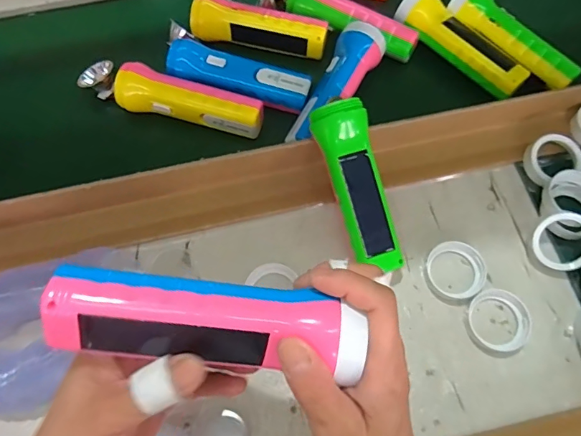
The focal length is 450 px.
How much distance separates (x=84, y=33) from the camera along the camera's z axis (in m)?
0.57

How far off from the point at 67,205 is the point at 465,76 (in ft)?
1.49

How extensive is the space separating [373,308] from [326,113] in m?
0.21

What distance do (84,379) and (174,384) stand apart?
5.7 centimetres

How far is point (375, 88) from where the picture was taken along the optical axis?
0.56m

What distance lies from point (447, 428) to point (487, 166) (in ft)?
0.84

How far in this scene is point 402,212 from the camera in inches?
17.68

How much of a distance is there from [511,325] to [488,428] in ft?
0.30

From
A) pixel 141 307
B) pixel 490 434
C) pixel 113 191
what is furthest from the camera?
pixel 113 191

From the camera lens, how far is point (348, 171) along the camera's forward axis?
397 mm

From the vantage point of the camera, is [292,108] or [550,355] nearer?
[550,355]

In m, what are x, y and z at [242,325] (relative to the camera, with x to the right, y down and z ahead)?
(-0.024, 0.054, 0.226)

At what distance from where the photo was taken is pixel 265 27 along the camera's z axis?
0.52 metres

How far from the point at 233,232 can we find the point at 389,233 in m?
0.15

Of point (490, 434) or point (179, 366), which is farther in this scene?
point (490, 434)

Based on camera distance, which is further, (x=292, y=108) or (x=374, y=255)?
(x=292, y=108)

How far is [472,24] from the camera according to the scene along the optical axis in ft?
1.69

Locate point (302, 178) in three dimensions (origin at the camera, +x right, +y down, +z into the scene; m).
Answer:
(0.012, -0.039, 0.450)

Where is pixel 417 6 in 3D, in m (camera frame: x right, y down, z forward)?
(0.144, -0.241, 0.511)

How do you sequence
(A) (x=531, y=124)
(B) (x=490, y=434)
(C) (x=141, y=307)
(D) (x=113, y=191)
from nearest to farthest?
(C) (x=141, y=307) → (B) (x=490, y=434) → (D) (x=113, y=191) → (A) (x=531, y=124)

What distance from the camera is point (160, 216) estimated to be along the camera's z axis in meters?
0.46

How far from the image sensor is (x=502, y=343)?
401mm

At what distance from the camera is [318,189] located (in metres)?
0.45
